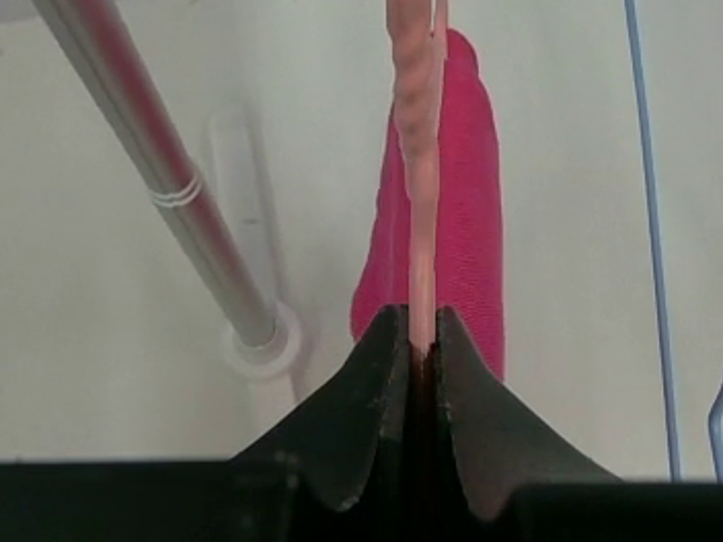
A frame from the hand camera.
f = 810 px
The depth of the spot at pixel [202, 411] is 56 cm.
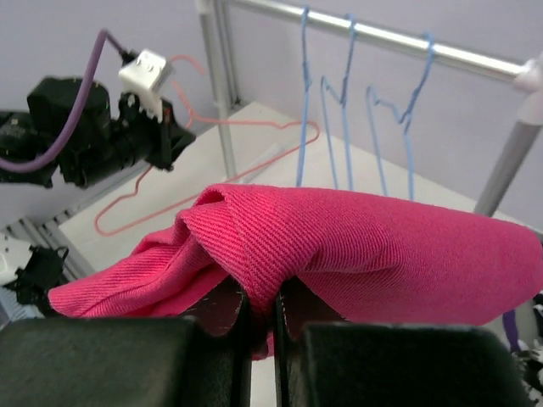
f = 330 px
The depth of the spot at pixel [343, 232] is 11 cm.
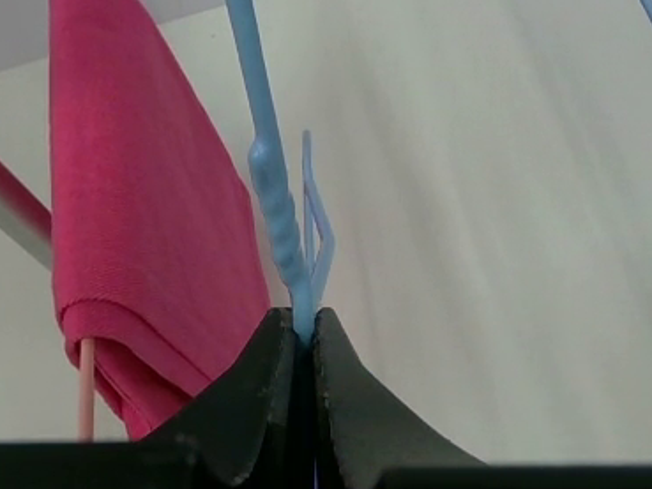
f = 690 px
The depth of the spot at pixel [306, 172] is 55 cm.
